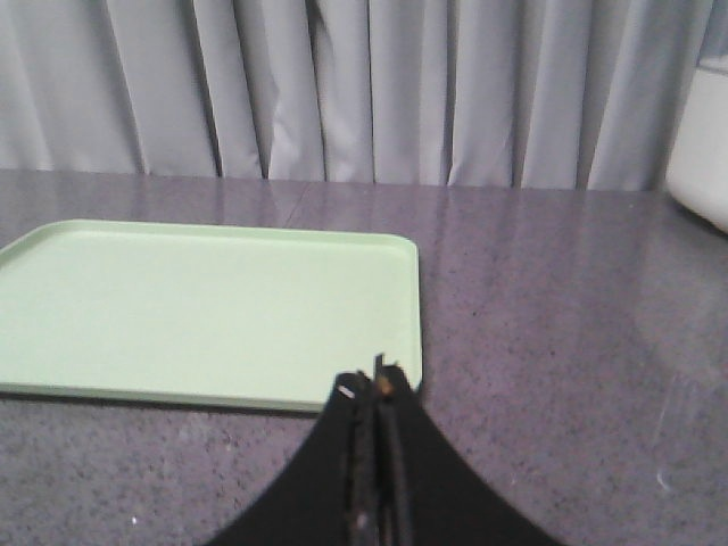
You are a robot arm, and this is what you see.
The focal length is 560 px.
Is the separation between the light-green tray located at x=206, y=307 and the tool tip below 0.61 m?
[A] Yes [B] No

[A]

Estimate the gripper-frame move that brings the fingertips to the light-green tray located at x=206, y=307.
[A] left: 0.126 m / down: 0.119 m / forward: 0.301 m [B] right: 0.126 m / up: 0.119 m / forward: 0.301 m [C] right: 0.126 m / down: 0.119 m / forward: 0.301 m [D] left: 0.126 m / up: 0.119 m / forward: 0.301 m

[A]

